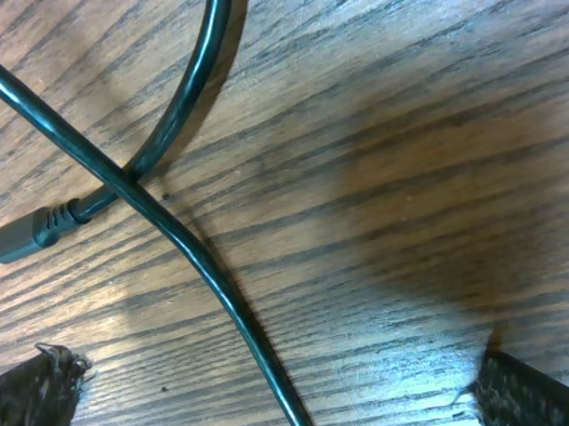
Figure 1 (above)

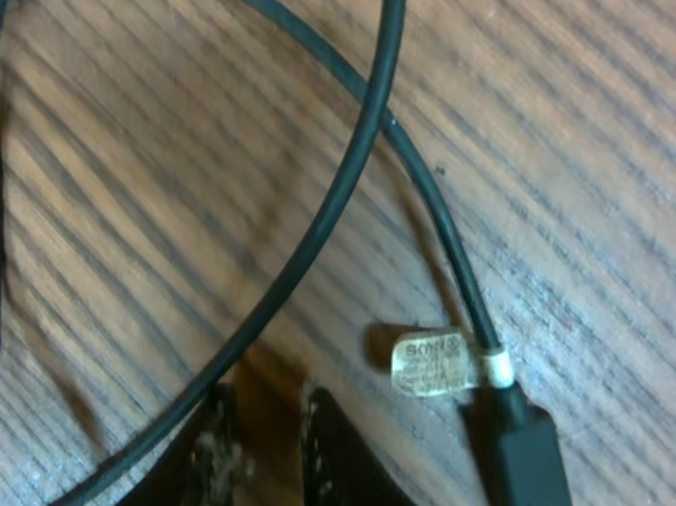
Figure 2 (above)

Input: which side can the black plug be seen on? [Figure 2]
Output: right
